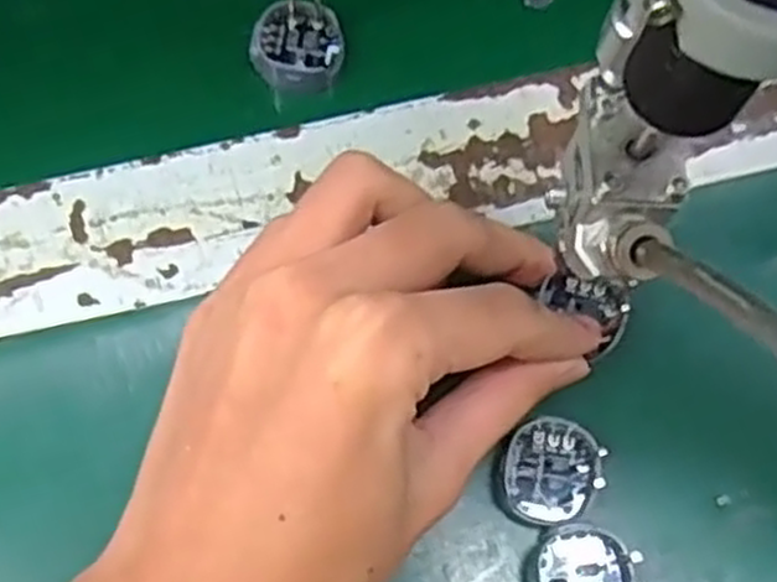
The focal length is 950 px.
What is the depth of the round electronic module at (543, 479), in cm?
25.5
